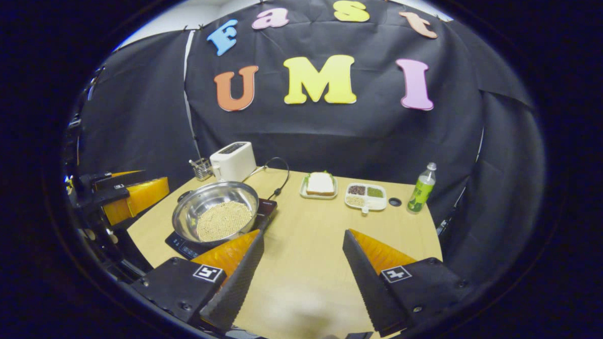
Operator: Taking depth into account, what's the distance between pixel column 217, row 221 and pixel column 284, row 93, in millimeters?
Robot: 736
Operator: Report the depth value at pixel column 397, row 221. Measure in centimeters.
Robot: 46.9
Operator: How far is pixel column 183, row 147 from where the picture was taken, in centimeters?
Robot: 90.6
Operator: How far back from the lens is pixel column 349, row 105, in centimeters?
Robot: 72.1
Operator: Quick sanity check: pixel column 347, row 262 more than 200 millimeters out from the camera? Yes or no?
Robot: Yes.
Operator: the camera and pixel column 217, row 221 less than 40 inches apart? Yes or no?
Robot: Yes.
